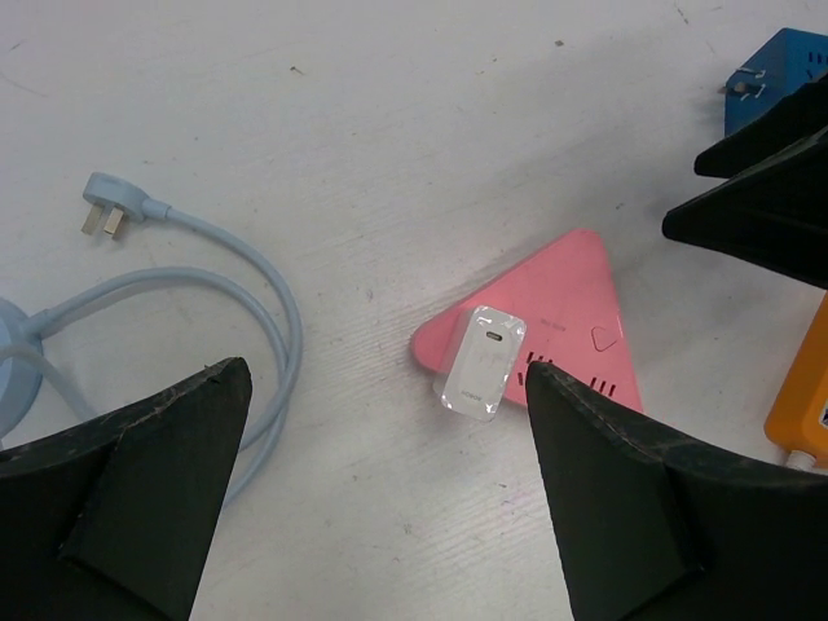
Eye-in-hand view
> If the arm must grab whichever item is horizontally nearer the right edge of the image, which does it take, the blue cube socket seen at [792, 58] or the pink triangular socket block seen at [562, 290]?
The blue cube socket.
> If this photo were flipped top to bottom, would the pink triangular socket block seen at [562, 290] appear to the left or right of the blue cube socket seen at [792, 58]?
Left.
